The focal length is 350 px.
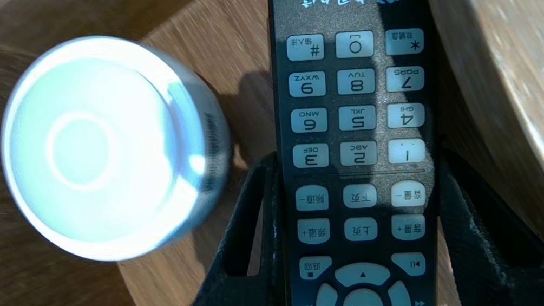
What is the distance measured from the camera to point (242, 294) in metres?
0.07

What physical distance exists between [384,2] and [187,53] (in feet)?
0.39

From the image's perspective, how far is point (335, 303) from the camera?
0.10 metres

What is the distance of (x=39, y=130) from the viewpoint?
13.8 centimetres

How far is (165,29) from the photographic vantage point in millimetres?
187

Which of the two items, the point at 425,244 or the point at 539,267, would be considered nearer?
the point at 539,267

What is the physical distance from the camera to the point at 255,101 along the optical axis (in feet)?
0.58

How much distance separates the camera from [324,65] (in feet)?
0.32

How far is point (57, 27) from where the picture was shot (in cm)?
15.5

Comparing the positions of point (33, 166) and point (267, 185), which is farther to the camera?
point (33, 166)

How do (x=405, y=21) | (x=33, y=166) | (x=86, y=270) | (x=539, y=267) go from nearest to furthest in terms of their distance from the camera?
(x=539, y=267) → (x=405, y=21) → (x=33, y=166) → (x=86, y=270)

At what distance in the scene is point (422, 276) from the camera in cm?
10.0

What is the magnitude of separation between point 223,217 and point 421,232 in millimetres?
116

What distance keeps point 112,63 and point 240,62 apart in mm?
63

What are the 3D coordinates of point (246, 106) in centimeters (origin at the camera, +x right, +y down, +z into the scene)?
(-1.3, -2.3, 17.9)

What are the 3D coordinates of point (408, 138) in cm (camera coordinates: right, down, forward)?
(3.9, -0.4, 9.6)

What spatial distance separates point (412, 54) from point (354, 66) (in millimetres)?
16
